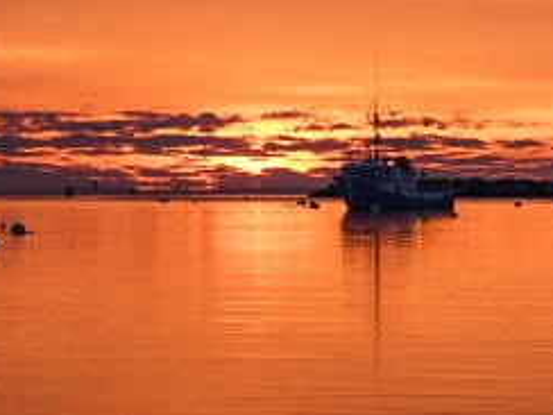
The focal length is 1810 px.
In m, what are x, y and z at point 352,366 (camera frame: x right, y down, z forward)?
(1.54, 3.21, 36.68)

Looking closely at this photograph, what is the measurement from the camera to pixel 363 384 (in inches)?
1317

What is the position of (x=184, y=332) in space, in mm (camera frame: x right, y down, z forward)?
(-2292, 3115, 45348)

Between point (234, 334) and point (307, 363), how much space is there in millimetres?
7304

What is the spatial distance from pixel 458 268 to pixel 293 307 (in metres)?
23.5

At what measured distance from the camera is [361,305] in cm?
5429

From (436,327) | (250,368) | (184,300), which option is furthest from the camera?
(184,300)

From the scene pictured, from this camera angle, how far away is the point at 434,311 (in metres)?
51.2

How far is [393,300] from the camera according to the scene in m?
55.9

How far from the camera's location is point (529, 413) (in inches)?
1141

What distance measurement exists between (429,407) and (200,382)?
564 centimetres

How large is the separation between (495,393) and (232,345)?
35.8ft

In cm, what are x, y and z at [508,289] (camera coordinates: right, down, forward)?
(797, 280, 6201)

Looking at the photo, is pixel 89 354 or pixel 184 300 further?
pixel 184 300

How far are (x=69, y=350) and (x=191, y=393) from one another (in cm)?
867

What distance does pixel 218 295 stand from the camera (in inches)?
2352

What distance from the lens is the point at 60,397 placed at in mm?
31645

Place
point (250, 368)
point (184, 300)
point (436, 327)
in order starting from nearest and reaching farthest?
1. point (250, 368)
2. point (436, 327)
3. point (184, 300)

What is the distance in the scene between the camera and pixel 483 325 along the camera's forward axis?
46416 mm

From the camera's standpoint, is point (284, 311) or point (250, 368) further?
point (284, 311)

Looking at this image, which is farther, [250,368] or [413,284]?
[413,284]

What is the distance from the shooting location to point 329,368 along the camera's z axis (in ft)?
119

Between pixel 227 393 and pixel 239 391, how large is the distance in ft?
1.29
